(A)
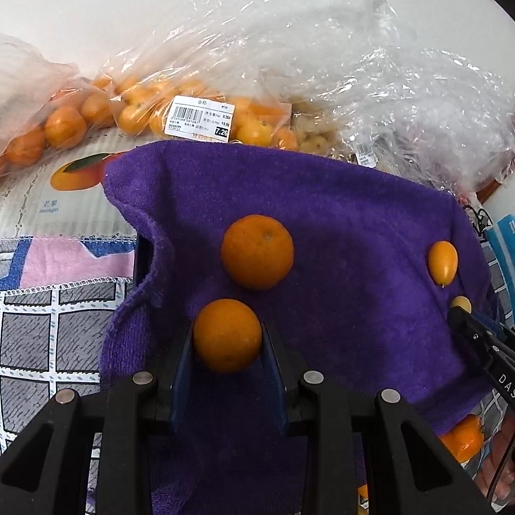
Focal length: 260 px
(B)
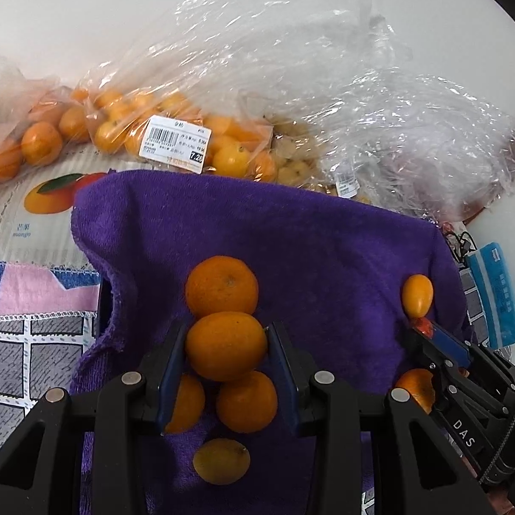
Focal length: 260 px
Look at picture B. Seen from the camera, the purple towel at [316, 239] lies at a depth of 20.2 cm.
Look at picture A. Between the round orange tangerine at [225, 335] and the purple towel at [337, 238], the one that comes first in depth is the round orange tangerine.
